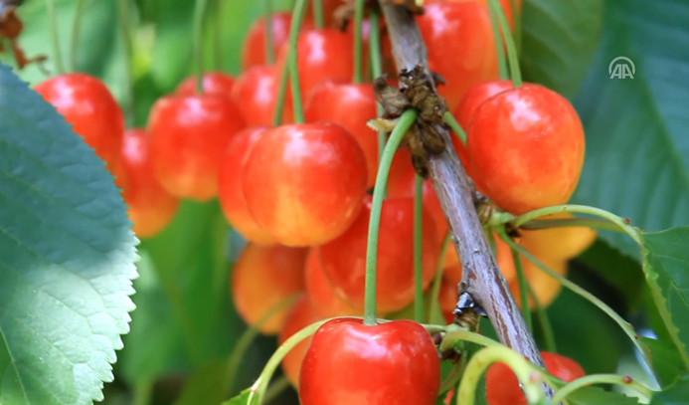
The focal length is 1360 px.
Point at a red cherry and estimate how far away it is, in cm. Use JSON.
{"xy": [526, 148], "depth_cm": 24.6}
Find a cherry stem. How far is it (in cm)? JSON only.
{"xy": [378, 209], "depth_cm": 23.3}
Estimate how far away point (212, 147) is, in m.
0.316
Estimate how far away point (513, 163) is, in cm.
24.6
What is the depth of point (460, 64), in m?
0.286
